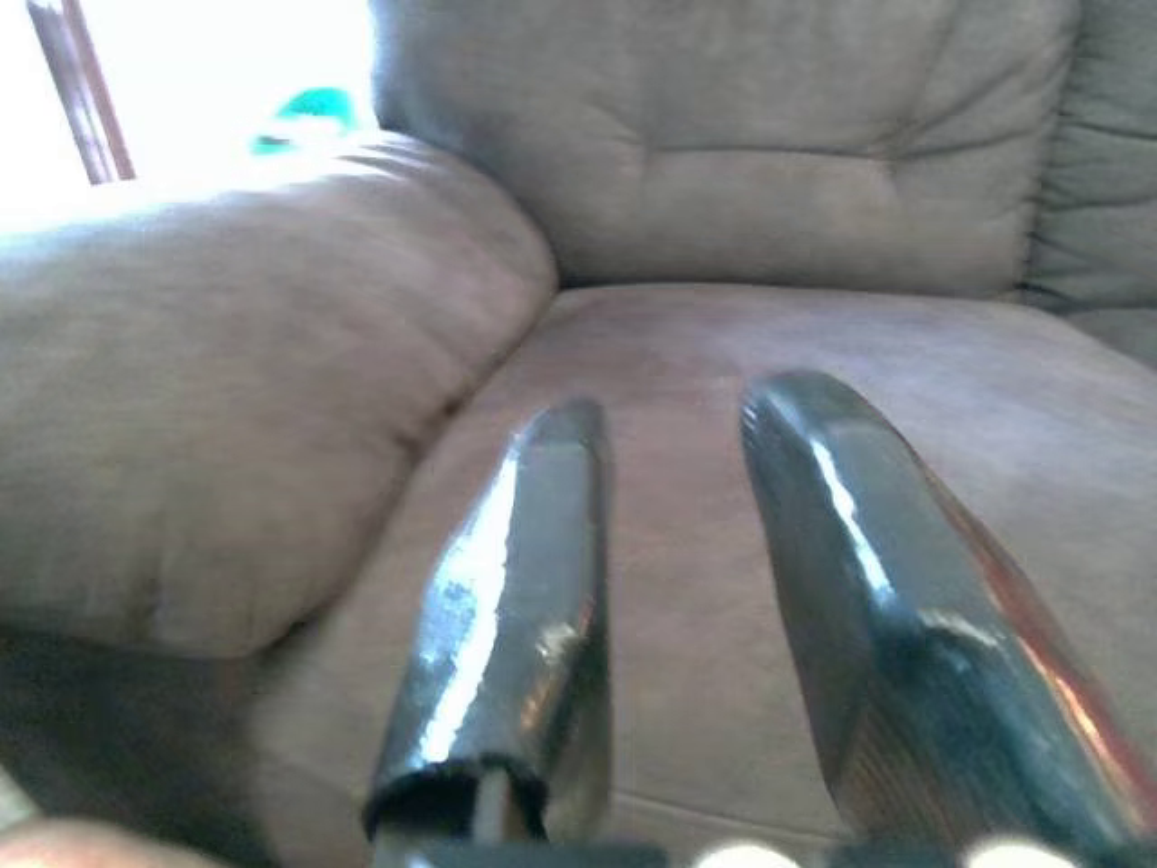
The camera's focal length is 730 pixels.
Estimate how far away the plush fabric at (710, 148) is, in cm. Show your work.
Actual size ≈ 53.3 cm
Edges: (451, 148), (1040, 148)
Size in the image = 1040 − 451 = 589 px
Distance from the camera = focal length × actual size ÷ size in the image = 730 × 53.3 ÷ 589 = 66.1 cm
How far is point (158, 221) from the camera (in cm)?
37.0
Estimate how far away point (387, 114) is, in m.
0.728
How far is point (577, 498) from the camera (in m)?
0.067
